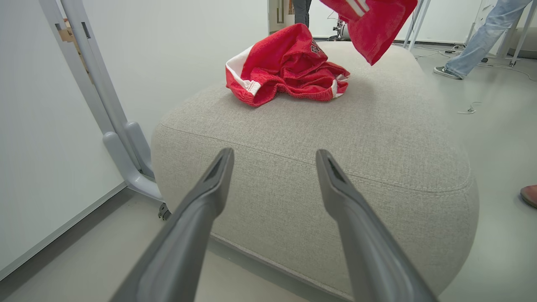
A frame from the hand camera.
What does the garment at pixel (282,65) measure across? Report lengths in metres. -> 0.108 metres
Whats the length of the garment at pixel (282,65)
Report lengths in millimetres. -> 179 millimetres
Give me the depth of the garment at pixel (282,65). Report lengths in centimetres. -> 38.2 centimetres
